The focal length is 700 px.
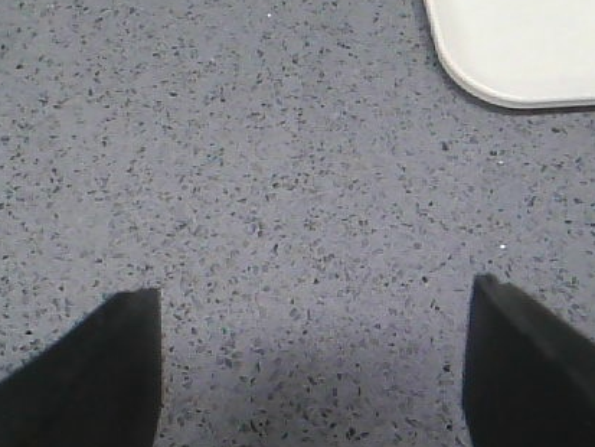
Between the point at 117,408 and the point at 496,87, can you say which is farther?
the point at 496,87

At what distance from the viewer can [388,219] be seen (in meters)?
0.272

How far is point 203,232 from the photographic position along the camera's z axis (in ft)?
0.870

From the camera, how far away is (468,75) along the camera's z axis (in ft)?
0.958

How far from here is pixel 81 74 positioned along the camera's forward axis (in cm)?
29.2

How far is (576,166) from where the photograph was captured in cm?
28.8

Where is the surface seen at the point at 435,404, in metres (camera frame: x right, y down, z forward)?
(0.047, 0.061, 0.244)

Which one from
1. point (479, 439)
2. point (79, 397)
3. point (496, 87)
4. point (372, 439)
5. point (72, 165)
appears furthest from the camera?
point (496, 87)

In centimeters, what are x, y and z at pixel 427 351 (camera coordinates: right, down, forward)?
(4.6, 4.5, 25.2)

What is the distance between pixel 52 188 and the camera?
26.9cm

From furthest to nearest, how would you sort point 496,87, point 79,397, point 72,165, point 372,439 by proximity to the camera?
1. point 496,87
2. point 72,165
3. point 372,439
4. point 79,397

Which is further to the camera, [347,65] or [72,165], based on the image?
[347,65]

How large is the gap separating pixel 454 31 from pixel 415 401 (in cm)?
16.5

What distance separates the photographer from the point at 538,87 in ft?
0.993

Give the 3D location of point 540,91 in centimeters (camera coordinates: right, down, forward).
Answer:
(10.4, -5.6, 29.8)

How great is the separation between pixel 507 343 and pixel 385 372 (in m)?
0.150

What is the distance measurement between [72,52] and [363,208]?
5.47 inches

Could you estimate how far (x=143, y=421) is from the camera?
111mm

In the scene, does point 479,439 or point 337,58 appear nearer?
point 479,439

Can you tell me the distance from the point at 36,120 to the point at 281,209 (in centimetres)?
10.4

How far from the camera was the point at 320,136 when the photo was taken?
0.939 feet

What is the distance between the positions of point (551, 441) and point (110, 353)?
2.27 inches

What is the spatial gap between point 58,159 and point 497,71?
18.8 cm
